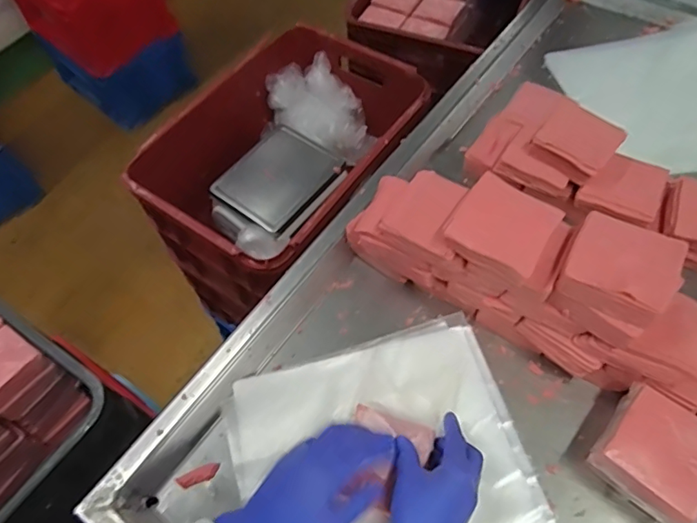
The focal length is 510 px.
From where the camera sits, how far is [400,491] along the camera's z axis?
460 millimetres

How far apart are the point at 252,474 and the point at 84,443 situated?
0.32 metres

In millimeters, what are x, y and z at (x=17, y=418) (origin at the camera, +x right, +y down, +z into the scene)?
(-481, 228, 744)

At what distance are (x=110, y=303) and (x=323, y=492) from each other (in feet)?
4.93

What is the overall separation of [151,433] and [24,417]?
1.100 ft

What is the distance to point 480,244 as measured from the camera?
0.51 metres

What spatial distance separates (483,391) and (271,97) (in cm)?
79.7

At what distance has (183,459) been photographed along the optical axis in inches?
21.84

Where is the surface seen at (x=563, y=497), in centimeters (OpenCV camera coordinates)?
(21.7, 23.8, 51.6)

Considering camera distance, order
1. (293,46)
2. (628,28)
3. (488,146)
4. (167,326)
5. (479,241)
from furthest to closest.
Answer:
(167,326)
(293,46)
(628,28)
(488,146)
(479,241)

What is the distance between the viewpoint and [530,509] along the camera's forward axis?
1.672 ft

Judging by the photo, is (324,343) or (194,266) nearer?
(324,343)

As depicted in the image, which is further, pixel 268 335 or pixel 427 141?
pixel 427 141

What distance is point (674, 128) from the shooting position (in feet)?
2.52

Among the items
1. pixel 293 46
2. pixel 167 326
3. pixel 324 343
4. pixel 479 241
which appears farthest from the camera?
pixel 167 326

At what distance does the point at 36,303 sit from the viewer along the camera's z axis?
1719mm

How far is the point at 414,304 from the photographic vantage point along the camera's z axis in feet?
2.11

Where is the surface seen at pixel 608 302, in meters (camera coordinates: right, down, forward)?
(0.238, 0.037, 0.468)

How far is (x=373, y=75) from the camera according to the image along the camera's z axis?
1173mm

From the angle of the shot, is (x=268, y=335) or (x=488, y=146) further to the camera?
(x=488, y=146)

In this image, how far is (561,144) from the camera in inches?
25.64

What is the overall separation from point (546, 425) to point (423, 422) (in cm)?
14.0

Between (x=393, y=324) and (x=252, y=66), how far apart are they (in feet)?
2.29
